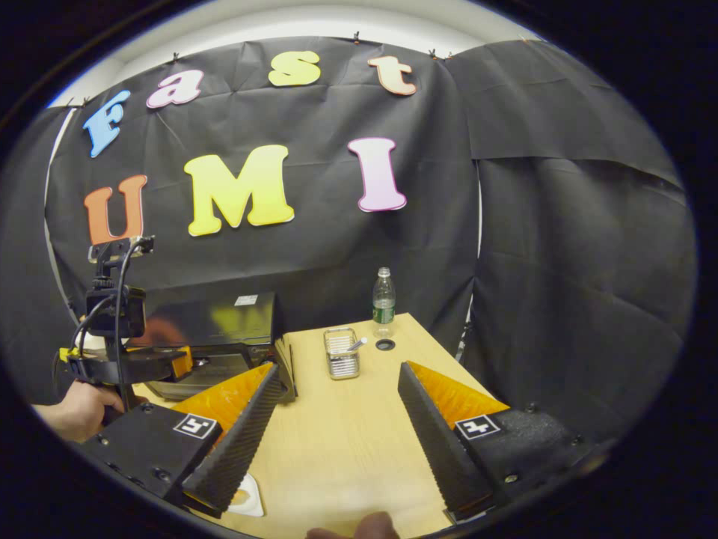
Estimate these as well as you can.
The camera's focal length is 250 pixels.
| distance from camera to the spot at (452, 325) (mm) | 997 |
| the spot at (307, 266) distance to camera (mm) | 756 |
| the spot at (261, 152) depth from viewpoint (mm) | 641 |
| distance from the spot at (156, 251) to the spot at (452, 325) (mm) | 1217 |
| distance from camera to the spot at (348, 235) (mm) | 772 |
